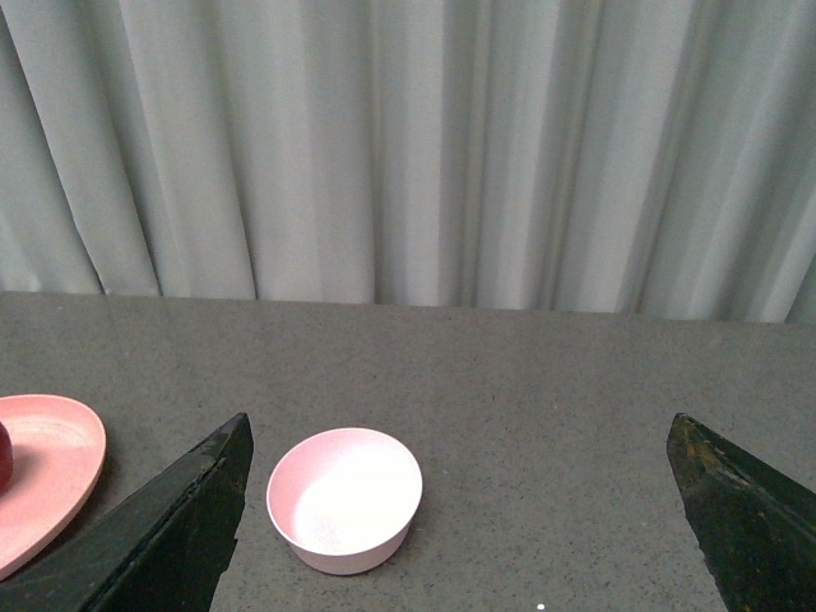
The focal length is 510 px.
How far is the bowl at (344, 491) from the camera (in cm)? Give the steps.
True size ≈ 12.1 cm
Edges: (293, 549), (400, 443)
Size in pixels = sqrt((400 - 293)^2 + (549 - 443)^2) = 151 px
Depth = focal length * true size / size in pixels = 510 * 12.1 / 151 = 40.9 cm
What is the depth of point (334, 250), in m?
0.69
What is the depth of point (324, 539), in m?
0.40
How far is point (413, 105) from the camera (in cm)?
59.3
